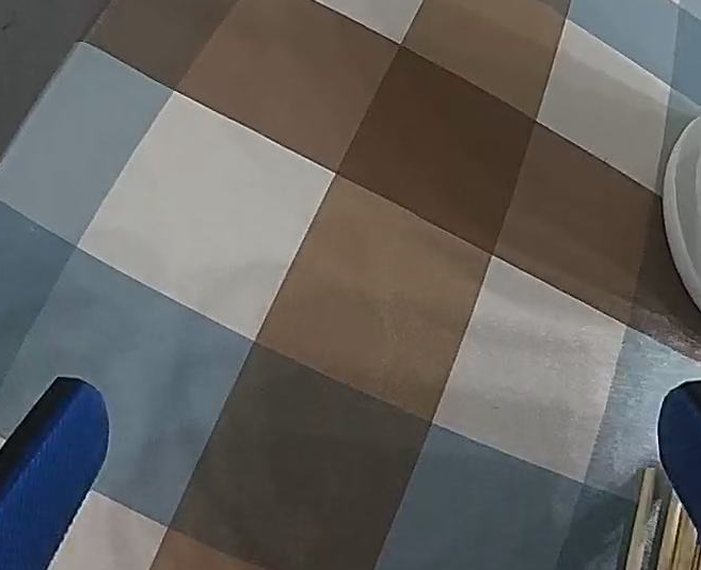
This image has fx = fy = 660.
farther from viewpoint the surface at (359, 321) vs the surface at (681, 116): The surface at (681, 116).
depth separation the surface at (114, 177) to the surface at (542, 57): 6.1 centimeters.
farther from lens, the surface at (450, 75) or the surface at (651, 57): The surface at (651, 57).
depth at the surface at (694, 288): 23.8 centimeters.
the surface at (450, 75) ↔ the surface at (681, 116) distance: 12.3 centimeters.
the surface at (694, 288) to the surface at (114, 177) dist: 21.9 centimeters.
